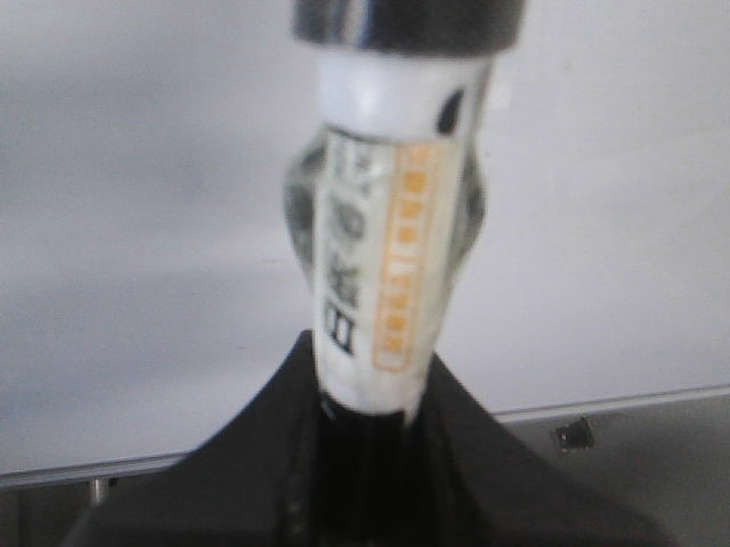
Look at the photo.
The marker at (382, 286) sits 7.2 centimeters from the camera.
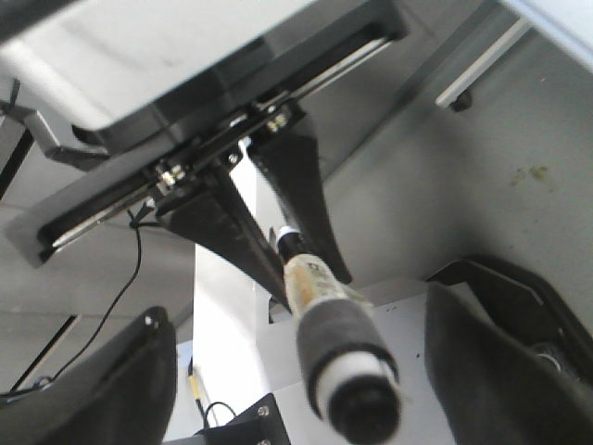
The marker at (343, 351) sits 10.3 centimeters from the camera.
